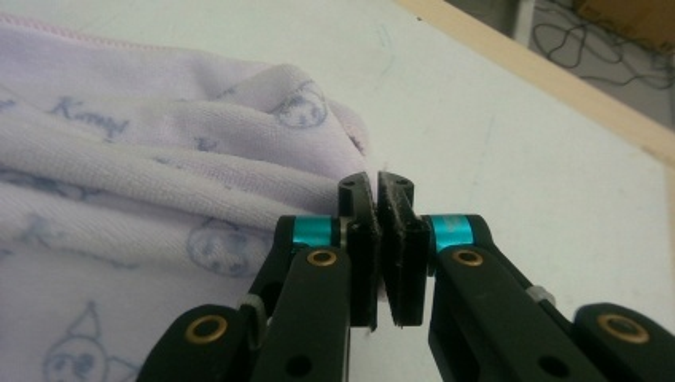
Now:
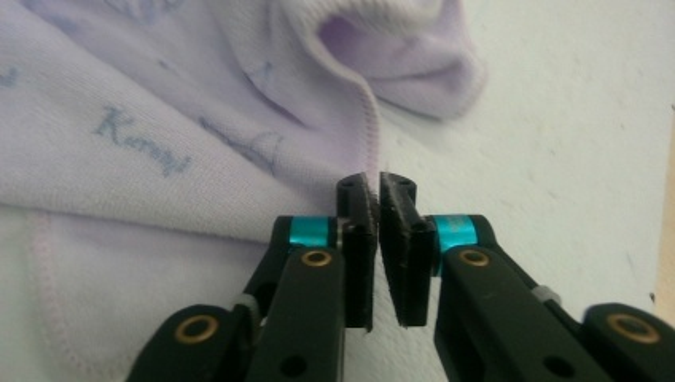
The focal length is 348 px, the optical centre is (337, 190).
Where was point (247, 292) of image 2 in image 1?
on the gripper
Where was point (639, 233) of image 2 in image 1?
out of view
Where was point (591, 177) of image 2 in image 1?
out of view
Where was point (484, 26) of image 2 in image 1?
hidden
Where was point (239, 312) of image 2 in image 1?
on the gripper
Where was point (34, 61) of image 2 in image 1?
out of view
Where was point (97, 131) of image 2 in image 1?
out of view
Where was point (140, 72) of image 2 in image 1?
out of view
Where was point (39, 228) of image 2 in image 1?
out of view
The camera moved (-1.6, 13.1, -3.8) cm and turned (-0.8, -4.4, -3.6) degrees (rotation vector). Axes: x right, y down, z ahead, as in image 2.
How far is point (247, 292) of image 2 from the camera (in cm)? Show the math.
In image 1: it moves with the camera, so can't triangulate
Depth ≈ 6.4 cm
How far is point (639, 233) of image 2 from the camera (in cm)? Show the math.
In image 1: out of view, so can't triangulate
Depth ≈ 15.2 cm
